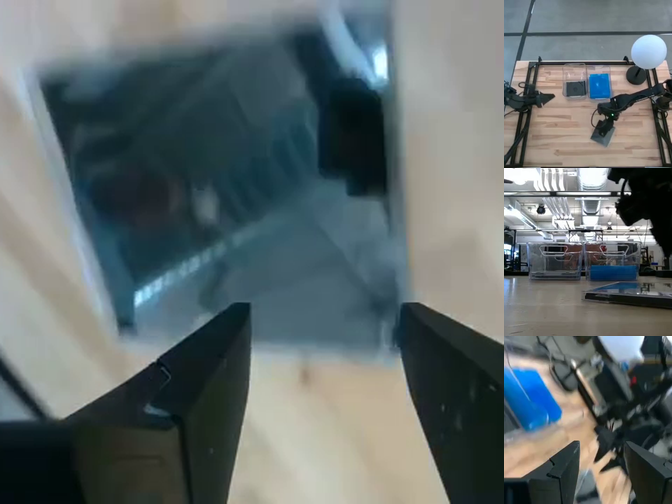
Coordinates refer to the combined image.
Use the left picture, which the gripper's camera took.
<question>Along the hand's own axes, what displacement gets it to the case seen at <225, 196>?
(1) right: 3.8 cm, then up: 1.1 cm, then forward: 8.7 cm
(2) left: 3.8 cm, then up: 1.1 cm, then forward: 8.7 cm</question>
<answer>(2)</answer>
